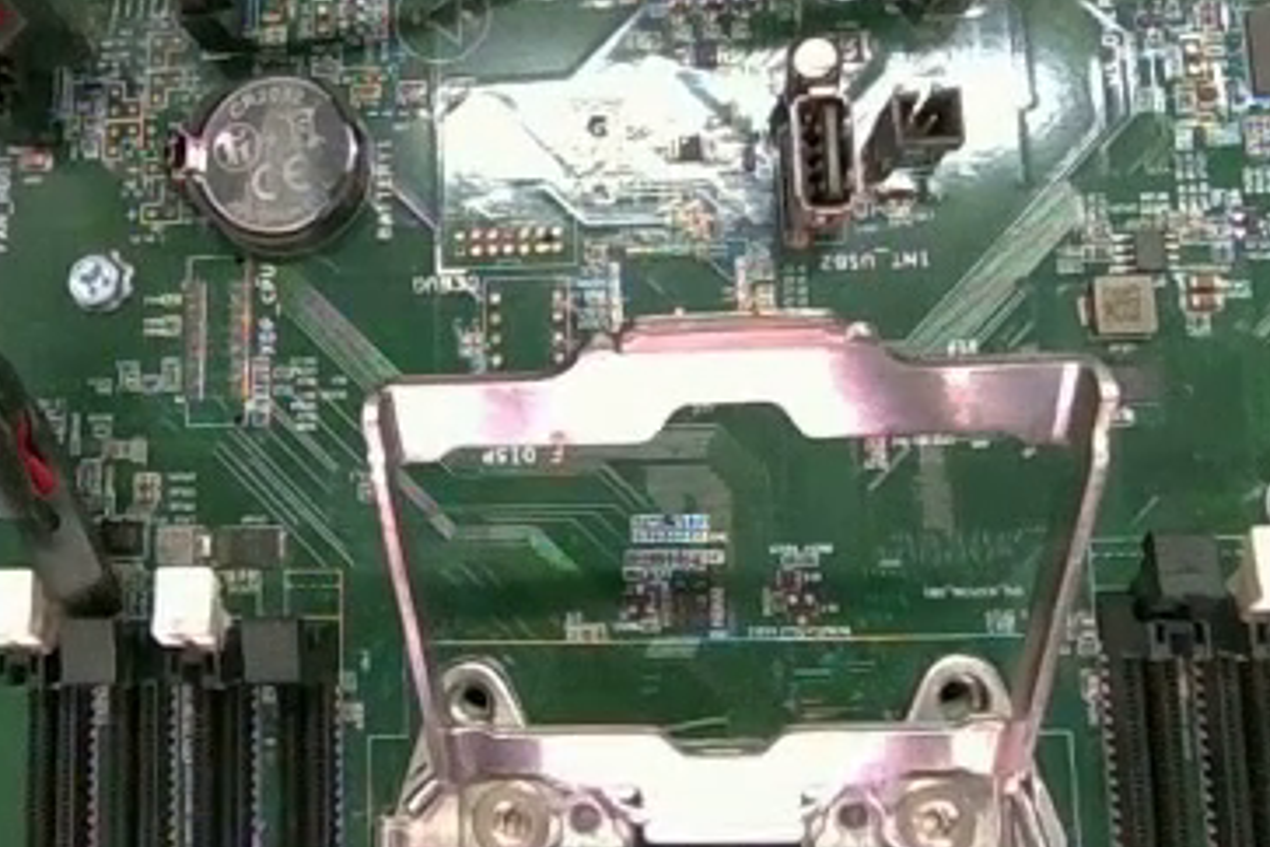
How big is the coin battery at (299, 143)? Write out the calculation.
Actual span ~ 2.2 cm
Edges: (213, 222), (346, 101)
Apparent span = sqrt((346 - 213)**2 + (222 - 101)**2) = 180 px
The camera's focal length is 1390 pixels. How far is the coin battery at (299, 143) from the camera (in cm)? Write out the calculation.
Distance = focal length * actual span / apparent span = 1390 * 2.2 / 180 = 17.0 cm
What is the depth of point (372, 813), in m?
0.162
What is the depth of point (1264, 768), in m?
0.149
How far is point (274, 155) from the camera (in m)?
0.169
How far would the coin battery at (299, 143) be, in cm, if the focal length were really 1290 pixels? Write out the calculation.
Distance = focal length * actual span / apparent span = 1290 * 2.2 / 180 = 15.8 cm
